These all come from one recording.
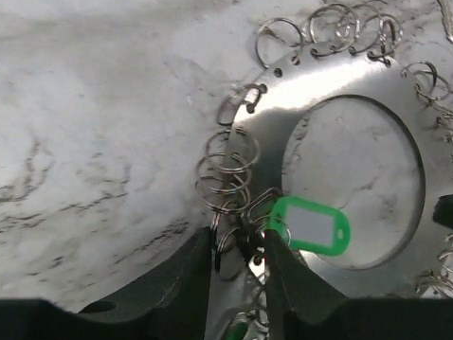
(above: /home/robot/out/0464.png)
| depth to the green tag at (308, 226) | 16 cm |
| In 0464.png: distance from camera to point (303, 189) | 17 cm |
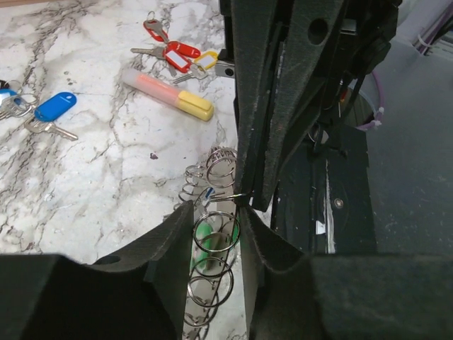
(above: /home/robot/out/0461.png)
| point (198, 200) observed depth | 29 cm |
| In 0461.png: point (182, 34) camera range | 42 cm |
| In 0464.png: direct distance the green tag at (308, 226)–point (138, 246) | 7 cm |
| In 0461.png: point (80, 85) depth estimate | 33 cm |
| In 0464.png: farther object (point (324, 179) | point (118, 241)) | point (324, 179) |
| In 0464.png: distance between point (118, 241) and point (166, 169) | 3 cm |
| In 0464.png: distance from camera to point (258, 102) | 17 cm |
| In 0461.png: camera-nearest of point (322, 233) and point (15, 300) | point (15, 300) |
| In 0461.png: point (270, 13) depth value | 11 cm |
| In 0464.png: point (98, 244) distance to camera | 14 cm |
